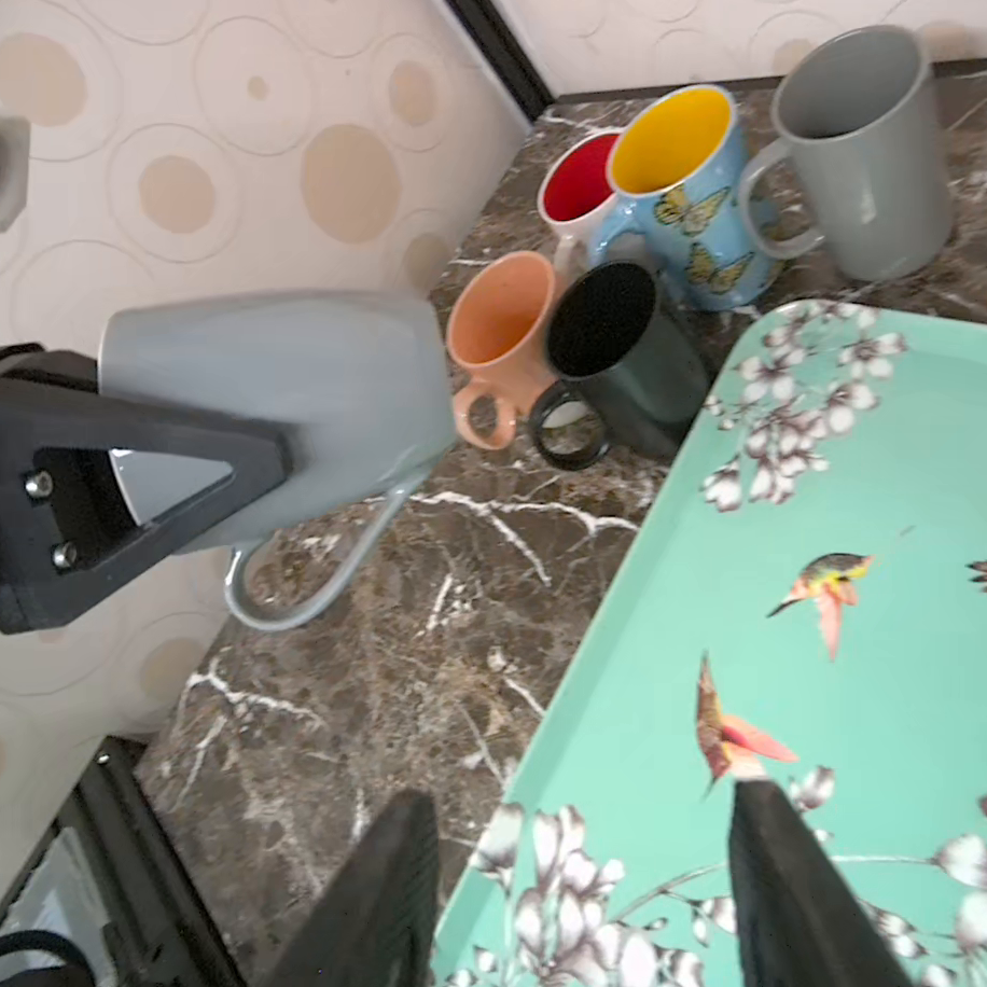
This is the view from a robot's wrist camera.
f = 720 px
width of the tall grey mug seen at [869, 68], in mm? 105 mm
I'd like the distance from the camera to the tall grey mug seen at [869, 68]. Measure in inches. 16.0 in
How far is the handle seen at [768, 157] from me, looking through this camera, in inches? 16.0 in
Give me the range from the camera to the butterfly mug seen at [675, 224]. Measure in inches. 17.3 in
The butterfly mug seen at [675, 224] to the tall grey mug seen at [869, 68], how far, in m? 0.132 m
